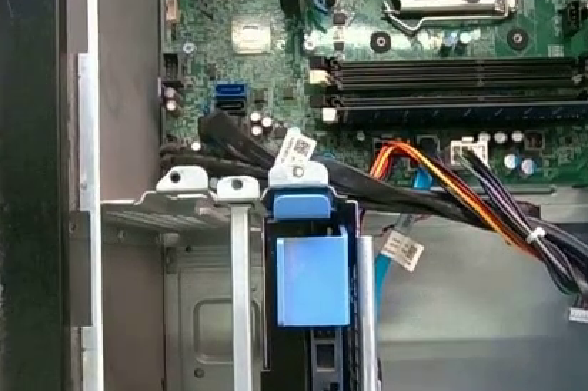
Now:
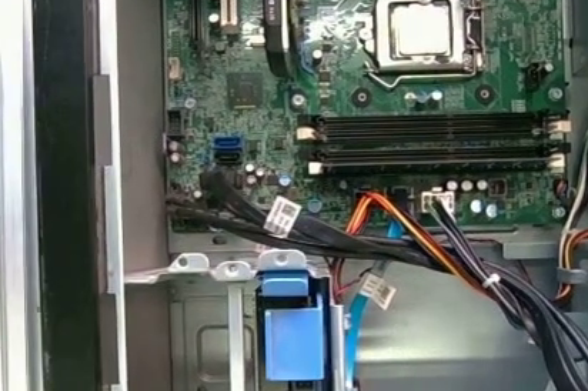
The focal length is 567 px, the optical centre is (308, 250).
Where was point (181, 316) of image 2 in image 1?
[177, 289]
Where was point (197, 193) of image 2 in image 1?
[196, 145]
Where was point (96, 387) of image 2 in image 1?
[62, 330]
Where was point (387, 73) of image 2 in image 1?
[409, 14]
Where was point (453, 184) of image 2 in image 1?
[484, 136]
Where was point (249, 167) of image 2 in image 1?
[254, 116]
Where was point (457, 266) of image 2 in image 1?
[496, 218]
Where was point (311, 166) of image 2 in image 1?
[325, 113]
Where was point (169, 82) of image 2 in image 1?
[165, 24]
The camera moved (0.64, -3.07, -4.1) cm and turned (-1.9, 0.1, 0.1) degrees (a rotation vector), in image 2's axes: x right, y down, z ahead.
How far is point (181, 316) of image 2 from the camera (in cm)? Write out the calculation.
Match in image 1: (177, 289)
Lens distortion: small
With the camera's turn undone = (177, 289) rotated by (1.9, -0.1, -0.1) degrees = (176, 270)
Disparity in y = 270 - 316 = -46 px
Pixels from centre = 270 - 250 = 20 px
Depth = (focal length × move down - pixels from centre × move ahead) / disparity = (567 × (-3.07) - 20 × (-4.1)) / (-46) = (-1740.69 - (-82)) / (-46) = -1658.69 / (-46) = 36.1 cm
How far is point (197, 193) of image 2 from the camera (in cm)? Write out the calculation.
Match in image 1: (196, 145)
Lens distortion: small
With the camera's turn undone = (196, 145) rotated by (1.9, -0.1, -0.1) degrees = (194, 126)
Disparity in y = 126 - 193 = -67 px
Pixels from centre = 126 - 250 = -124 px
Depth = (focal length × move down - pixels from centre × move ahead) / disparity = (567 × (-3.07) - (-124) × (-4.1)) / (-67) = (-1740.69 - 508.4) / (-67) = -2249.09 / (-67) = 33.6 cm
